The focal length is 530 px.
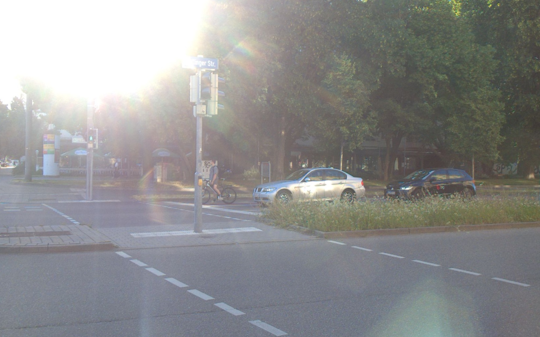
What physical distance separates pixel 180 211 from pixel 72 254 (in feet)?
30.7

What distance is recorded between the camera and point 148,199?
82.3 ft

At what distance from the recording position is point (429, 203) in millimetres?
13000

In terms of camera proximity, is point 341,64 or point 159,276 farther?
point 341,64

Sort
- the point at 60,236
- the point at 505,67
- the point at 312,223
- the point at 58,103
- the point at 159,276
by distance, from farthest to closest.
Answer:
1. the point at 505,67
2. the point at 58,103
3. the point at 312,223
4. the point at 60,236
5. the point at 159,276

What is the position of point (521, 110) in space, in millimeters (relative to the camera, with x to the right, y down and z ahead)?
(20372, -4487, 43490)

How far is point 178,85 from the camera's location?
2842 cm

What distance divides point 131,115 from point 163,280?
77.5 feet

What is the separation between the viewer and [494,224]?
40.4ft

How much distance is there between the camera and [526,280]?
23.7 feet

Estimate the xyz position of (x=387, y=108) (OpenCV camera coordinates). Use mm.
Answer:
(7468, -3623, 33975)

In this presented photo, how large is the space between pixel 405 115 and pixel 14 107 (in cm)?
4817

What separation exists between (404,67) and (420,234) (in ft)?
98.4

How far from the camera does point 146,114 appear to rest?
28.4 metres

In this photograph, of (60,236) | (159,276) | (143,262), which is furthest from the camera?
(60,236)

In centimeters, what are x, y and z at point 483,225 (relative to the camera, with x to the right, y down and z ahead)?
(483, 124, 1216)

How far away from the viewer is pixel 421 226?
11557 millimetres

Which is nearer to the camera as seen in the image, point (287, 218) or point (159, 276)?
point (159, 276)

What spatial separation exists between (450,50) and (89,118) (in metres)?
22.9

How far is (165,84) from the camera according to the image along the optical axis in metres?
28.0

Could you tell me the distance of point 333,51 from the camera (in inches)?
1239

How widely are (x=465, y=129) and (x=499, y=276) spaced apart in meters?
29.5

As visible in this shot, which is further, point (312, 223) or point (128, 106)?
point (128, 106)
